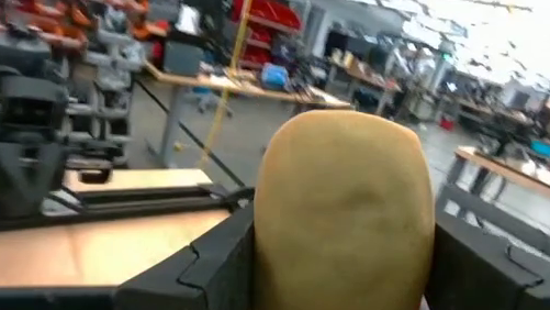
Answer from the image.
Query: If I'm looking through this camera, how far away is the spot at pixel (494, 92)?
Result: About 449.7 centimeters
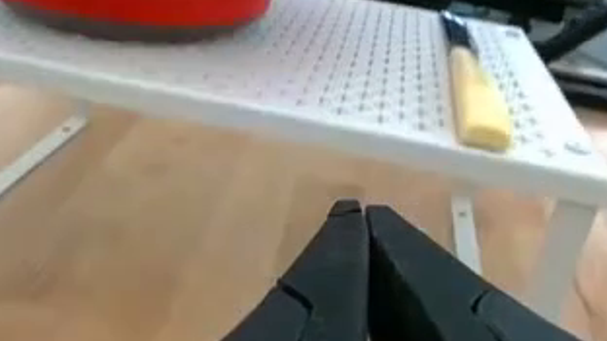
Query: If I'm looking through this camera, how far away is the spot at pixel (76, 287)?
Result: About 34.1 centimeters
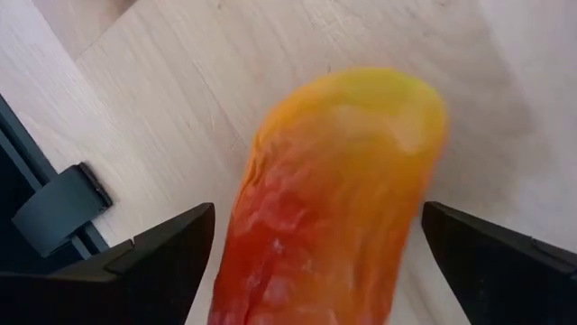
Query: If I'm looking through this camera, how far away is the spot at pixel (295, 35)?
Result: About 10.7 centimeters
